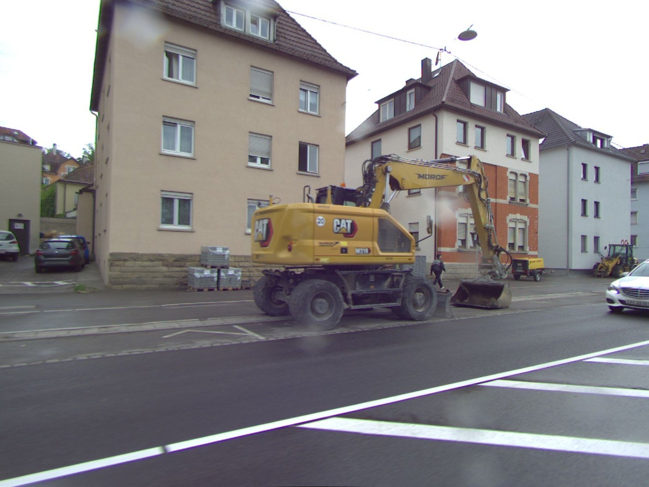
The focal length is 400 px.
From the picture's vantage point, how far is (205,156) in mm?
16046

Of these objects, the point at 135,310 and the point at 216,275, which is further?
the point at 216,275

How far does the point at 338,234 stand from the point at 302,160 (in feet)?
46.0

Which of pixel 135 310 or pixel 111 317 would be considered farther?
pixel 135 310

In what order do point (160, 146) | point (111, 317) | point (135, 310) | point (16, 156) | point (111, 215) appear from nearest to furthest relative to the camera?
point (111, 317), point (135, 310), point (111, 215), point (160, 146), point (16, 156)

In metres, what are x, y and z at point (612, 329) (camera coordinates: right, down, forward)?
(5.78, 1.66, 8.08)

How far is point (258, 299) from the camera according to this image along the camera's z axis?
31.6 feet

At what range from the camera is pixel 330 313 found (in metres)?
8.07

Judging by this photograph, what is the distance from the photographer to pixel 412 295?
944 cm

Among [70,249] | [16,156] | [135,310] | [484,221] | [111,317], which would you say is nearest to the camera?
[111,317]

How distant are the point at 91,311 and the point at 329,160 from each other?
42.0 ft

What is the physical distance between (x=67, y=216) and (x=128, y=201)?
2284 cm

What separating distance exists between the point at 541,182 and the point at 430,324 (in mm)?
30648

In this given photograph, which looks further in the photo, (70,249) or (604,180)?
(604,180)

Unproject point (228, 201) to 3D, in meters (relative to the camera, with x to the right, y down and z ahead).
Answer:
(-4.01, -1.68, 16.53)

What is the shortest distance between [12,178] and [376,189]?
2560 centimetres

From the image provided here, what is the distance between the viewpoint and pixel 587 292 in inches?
667

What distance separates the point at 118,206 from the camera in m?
14.3

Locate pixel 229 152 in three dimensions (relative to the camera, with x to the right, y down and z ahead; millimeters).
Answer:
(-3970, -3637, 16612)

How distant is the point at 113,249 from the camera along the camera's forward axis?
1417 cm

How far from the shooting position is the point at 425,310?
946 centimetres

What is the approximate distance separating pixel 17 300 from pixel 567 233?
3486cm

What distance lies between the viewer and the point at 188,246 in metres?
15.7
